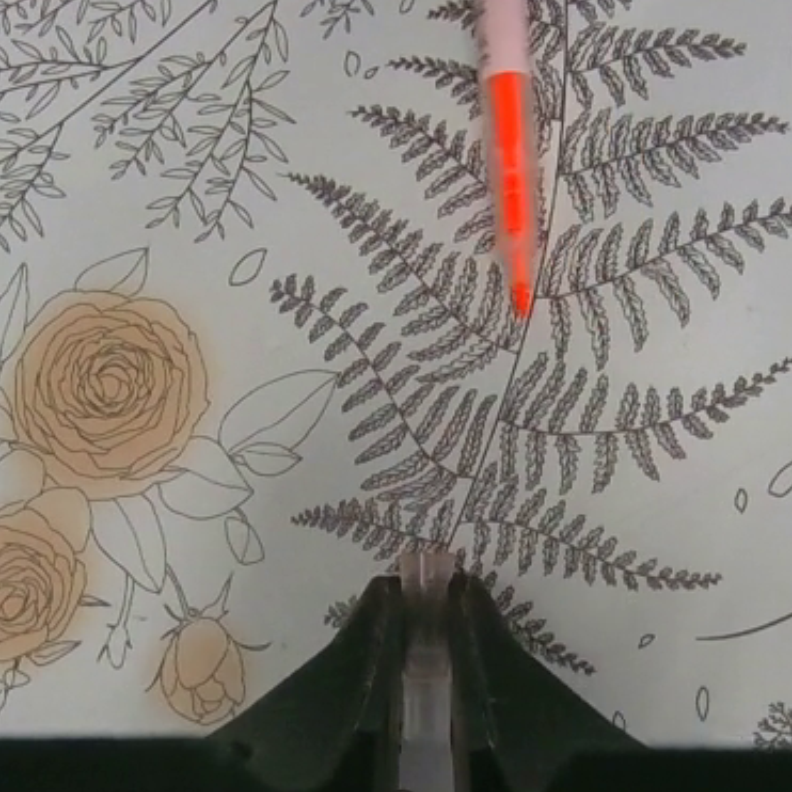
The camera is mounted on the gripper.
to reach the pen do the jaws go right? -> Yep
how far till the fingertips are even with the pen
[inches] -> That'd be 3.6in.
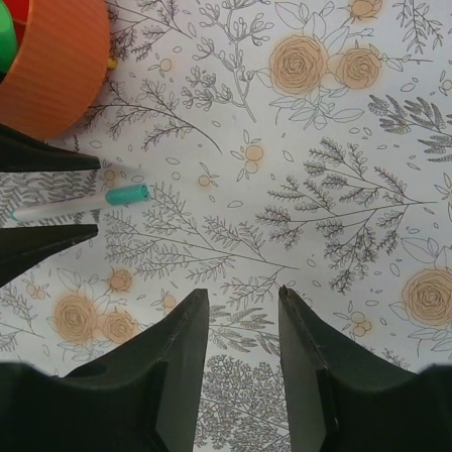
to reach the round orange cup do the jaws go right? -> Nope
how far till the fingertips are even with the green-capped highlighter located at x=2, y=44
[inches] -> That'd be 5.0in.
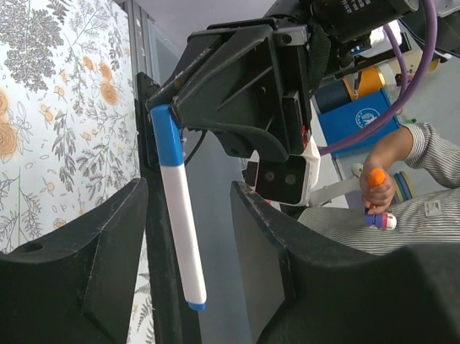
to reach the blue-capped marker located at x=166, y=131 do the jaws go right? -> Nope
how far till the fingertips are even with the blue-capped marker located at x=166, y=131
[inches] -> That'd be 1.1in.
